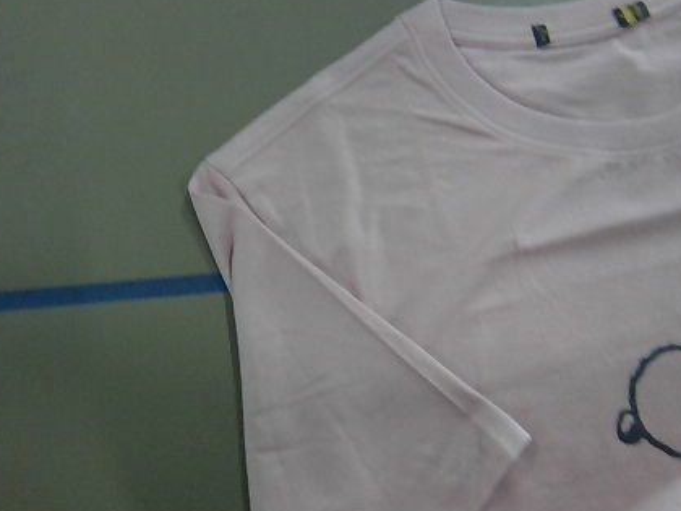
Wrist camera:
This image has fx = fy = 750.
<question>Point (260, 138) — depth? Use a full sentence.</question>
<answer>Point (260, 138) sits 15.6 inches from the camera.</answer>
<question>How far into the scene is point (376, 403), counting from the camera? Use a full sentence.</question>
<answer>The scene depth at point (376, 403) is 14.3 inches.</answer>
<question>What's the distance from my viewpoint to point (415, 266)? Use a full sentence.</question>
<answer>Along the camera's viewing axis, point (415, 266) is 15.1 inches out.</answer>
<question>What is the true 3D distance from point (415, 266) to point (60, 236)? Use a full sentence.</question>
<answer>The actual distance between point (415, 266) and point (60, 236) is close to 7.1 inches.</answer>
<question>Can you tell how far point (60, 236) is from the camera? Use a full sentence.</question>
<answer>The scene depth at point (60, 236) is 14.8 inches.</answer>
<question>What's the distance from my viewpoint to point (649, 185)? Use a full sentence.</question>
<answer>From the lens, point (649, 185) is about 15.9 inches away.</answer>
